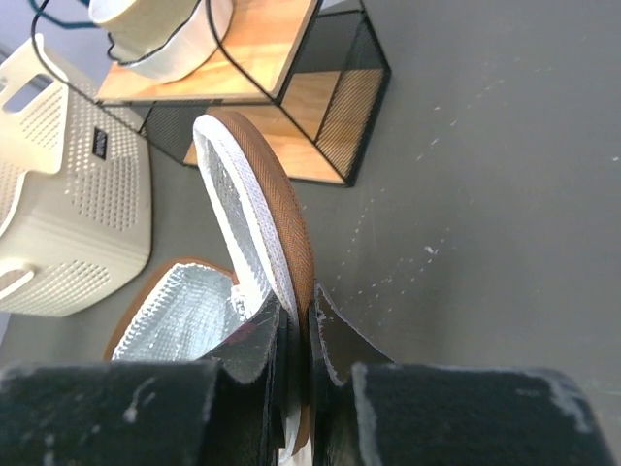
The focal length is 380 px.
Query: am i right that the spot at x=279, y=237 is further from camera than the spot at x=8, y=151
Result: no
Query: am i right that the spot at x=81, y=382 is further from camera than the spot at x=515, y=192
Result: no
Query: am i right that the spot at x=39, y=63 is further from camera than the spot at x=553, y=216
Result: yes
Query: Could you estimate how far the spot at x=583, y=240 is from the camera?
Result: Estimated at 12.4 inches.
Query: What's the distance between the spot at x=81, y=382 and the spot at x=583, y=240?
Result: I'd say 14.8 inches.
